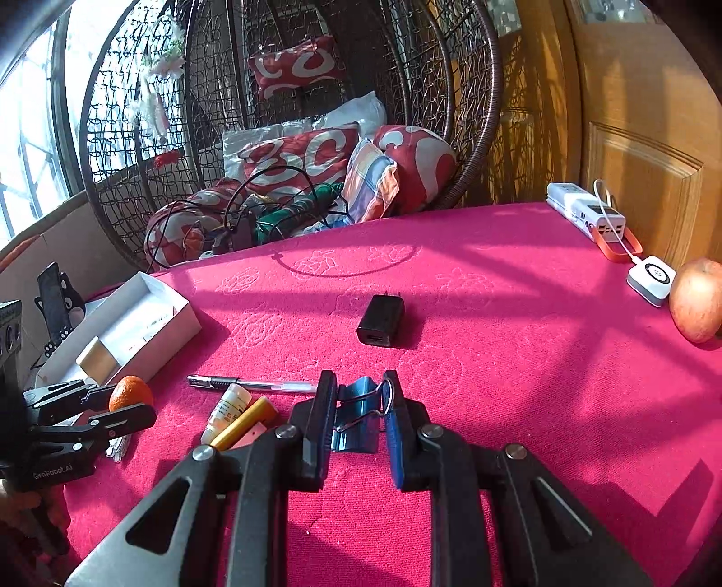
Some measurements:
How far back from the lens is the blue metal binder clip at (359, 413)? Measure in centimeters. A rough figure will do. 12 cm
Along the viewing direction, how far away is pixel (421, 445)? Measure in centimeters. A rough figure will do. 7 cm
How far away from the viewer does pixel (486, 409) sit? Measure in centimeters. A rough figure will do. 16 cm
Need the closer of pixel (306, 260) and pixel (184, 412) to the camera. pixel (184, 412)
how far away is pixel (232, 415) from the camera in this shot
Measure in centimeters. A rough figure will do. 18 cm
